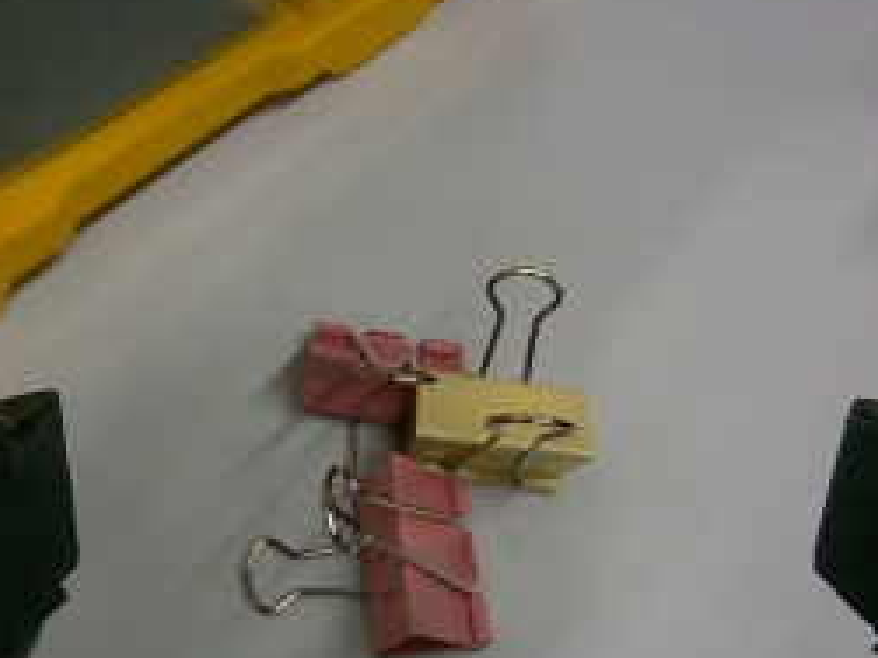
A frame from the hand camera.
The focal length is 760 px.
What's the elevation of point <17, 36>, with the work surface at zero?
2.3 inches

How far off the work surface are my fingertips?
3.1 inches

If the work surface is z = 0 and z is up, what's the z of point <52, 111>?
1.4 inches

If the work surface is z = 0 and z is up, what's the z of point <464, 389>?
1.0 inches

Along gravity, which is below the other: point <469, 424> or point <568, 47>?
Point <568, 47>

